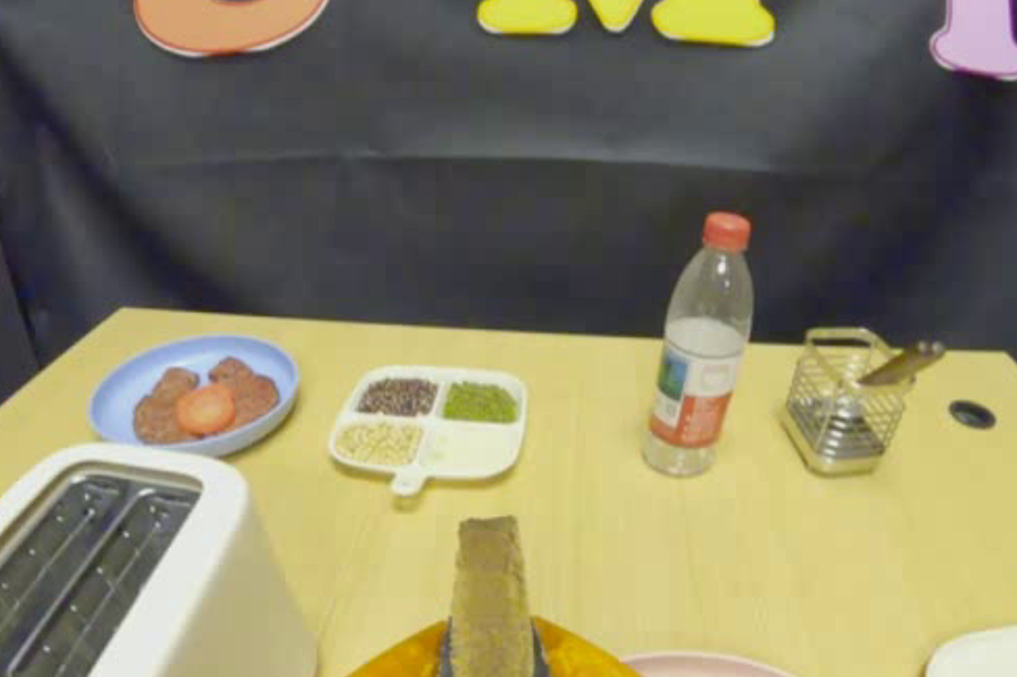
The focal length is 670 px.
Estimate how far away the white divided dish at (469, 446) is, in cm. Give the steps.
True span ≈ 16.3 cm
Edges: (333, 427), (522, 437)
Apparent span = √((522 − 333)² + (437 − 427)²) = 189 px
Depth = focal length × true span / apparent span = 670 × 16.3 / 189 = 57.8 cm
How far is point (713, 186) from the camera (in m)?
0.797
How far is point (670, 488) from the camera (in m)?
0.520
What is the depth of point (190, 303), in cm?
85.7
